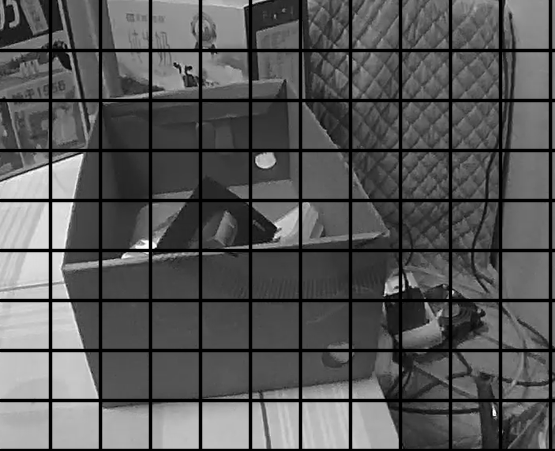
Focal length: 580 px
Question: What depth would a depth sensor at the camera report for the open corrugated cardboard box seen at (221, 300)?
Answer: 37.9 centimetres, roughly.

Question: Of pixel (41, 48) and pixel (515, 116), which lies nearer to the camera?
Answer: Looks like pixel (41, 48).

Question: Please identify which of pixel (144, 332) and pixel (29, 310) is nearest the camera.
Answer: Should be pixel (144, 332).

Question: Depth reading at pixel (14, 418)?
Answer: I'd say 40.1 centimetres.

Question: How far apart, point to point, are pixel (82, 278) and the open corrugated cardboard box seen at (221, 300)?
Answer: roughly 9.0 centimetres

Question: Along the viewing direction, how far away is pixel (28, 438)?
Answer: That's 38.5 centimetres.

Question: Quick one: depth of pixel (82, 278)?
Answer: The depth is 35.3 centimetres.

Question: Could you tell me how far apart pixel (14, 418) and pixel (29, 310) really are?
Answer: 13.7 centimetres or so.

